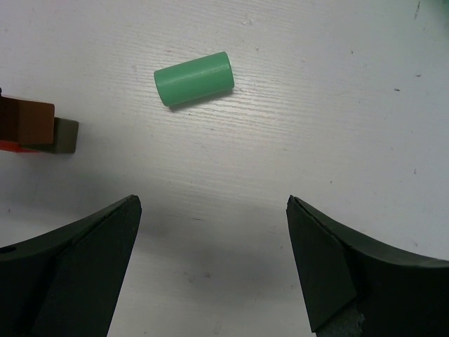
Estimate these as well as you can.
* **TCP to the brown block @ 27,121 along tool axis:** 6.9 cm.
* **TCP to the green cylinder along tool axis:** 11.0 cm.
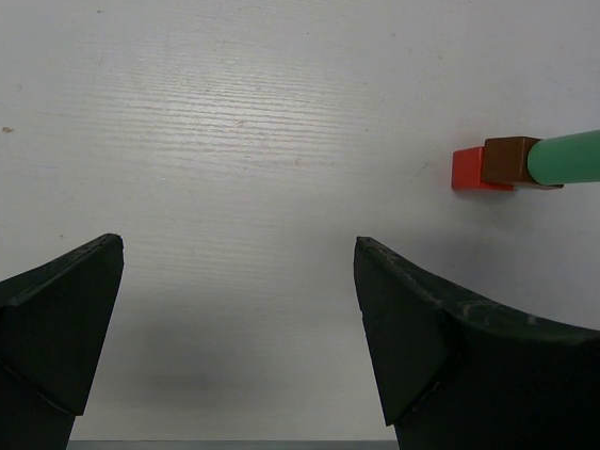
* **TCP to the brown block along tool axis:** 11.7 cm.
